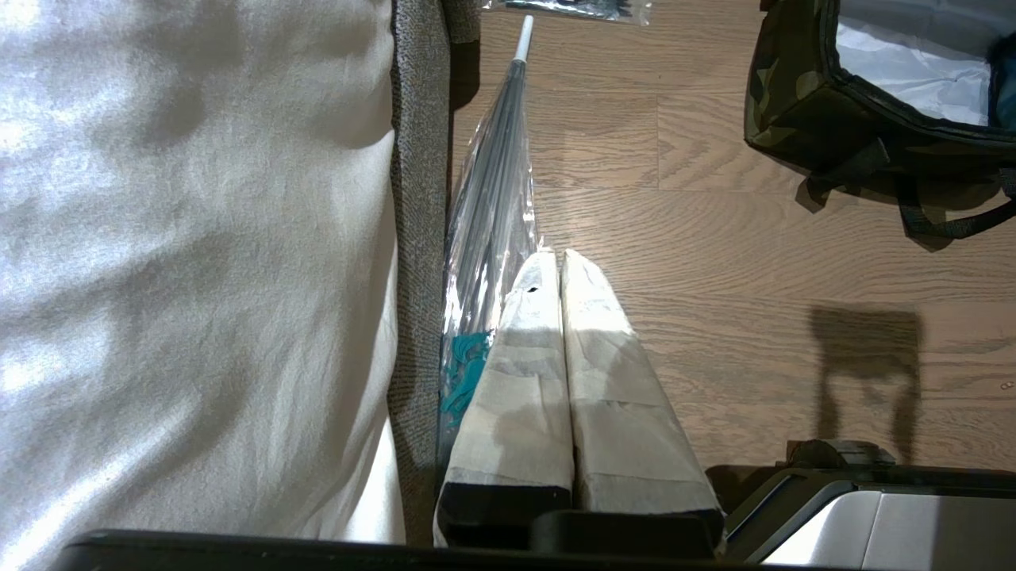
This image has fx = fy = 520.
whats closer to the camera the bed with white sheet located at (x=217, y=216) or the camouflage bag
The bed with white sheet.

